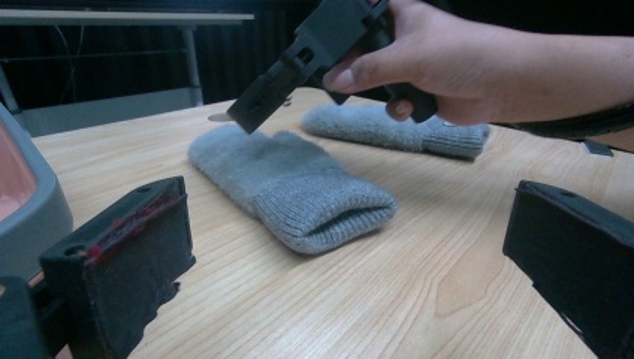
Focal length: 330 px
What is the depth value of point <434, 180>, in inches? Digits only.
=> 11.9
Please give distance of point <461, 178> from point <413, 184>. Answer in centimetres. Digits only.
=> 5.0
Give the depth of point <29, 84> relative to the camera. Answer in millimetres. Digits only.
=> 1358
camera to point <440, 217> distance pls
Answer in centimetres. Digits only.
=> 24.5
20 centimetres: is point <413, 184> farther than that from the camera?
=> yes
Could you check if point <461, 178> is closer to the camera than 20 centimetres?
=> no
